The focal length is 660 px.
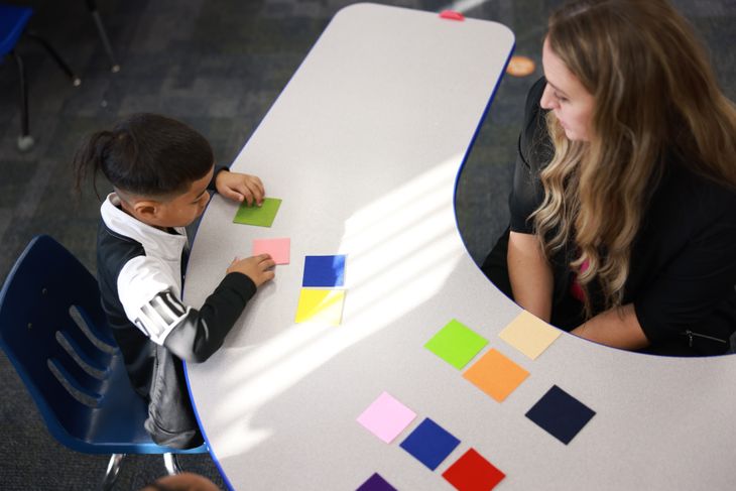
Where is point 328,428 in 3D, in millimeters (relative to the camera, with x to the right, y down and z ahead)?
(-69, 319, 1151)

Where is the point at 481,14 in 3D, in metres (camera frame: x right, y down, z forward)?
(0.55, -1.12, 3.22)

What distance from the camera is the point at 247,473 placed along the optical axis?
111 centimetres

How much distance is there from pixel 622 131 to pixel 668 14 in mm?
205

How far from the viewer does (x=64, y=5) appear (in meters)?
3.46

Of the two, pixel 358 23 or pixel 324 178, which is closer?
pixel 324 178

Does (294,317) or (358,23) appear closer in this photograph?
(294,317)

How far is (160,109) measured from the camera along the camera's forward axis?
9.61ft

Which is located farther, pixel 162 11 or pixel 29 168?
pixel 162 11

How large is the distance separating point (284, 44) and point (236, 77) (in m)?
0.31

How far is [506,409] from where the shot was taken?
117 centimetres

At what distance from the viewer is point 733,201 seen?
3.96 ft

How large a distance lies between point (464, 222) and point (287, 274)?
3.91 feet

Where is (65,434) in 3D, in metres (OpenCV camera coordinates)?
(-0.63, 0.39, 1.38)

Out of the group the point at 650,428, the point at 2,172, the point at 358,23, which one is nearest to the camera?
the point at 650,428

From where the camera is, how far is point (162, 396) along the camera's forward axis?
137 centimetres

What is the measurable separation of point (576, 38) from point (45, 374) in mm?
1232

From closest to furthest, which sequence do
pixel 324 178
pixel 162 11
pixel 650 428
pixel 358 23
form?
pixel 650 428, pixel 324 178, pixel 358 23, pixel 162 11

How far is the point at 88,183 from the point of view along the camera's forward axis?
268 centimetres

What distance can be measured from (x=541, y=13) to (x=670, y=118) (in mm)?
2221

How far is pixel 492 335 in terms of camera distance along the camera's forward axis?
1.27 m

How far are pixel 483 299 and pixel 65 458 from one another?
137cm

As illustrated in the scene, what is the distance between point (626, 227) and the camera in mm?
1272
